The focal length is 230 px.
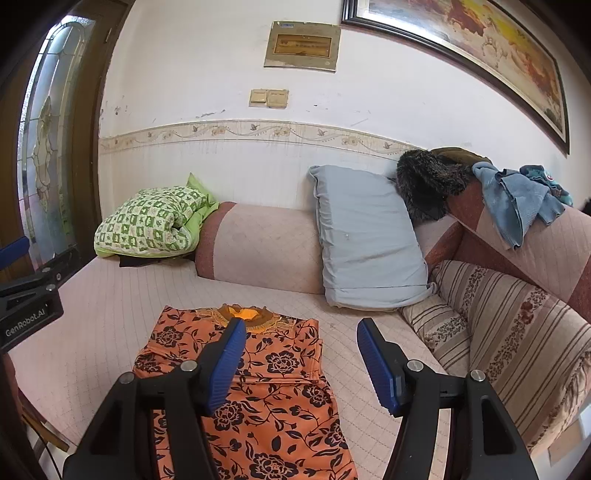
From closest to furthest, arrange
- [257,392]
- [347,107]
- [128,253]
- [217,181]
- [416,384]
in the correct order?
1. [416,384]
2. [257,392]
3. [128,253]
4. [347,107]
5. [217,181]

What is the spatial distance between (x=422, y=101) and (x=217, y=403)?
1.23 m

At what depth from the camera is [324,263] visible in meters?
0.70

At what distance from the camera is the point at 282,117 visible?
33.88 inches

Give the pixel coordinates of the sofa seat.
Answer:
(111, 295)

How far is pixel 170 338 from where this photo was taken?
48.1 centimetres

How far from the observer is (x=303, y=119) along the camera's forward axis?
2.825ft

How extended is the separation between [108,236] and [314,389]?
905 millimetres

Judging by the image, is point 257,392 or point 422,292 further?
point 422,292

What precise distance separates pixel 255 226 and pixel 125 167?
0.98 metres

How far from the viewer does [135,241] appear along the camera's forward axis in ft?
2.17

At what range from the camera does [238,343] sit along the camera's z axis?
0.348 feet

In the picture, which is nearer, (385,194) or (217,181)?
(385,194)

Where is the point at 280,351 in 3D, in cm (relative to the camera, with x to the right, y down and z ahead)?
(-4.7, 22.6, 52.4)

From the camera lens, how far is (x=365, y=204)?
0.79 meters

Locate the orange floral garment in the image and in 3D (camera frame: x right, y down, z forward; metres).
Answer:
(259, 388), at (-0.088, 0.279, 0.431)

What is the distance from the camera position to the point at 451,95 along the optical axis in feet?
2.34

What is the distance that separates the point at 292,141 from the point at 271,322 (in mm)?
762

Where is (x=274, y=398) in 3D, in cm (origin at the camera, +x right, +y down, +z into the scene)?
(-5.2, 29.4, 41.1)
